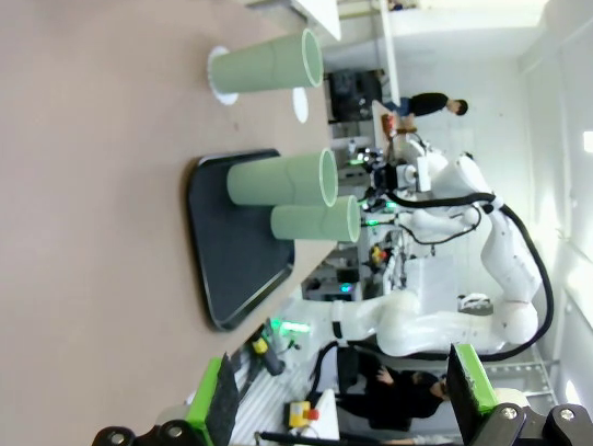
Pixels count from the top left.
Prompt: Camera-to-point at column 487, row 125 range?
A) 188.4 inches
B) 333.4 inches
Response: A) 188.4 inches

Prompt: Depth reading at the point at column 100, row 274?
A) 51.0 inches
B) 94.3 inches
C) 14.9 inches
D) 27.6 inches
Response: C) 14.9 inches

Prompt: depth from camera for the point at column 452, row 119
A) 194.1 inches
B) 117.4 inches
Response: A) 194.1 inches

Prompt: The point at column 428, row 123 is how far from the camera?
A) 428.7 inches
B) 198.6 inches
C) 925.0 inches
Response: B) 198.6 inches

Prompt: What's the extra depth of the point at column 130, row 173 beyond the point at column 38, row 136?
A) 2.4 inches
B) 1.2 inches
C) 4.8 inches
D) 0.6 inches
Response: C) 4.8 inches

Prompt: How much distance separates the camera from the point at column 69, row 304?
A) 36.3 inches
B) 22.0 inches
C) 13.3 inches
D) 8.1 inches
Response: C) 13.3 inches

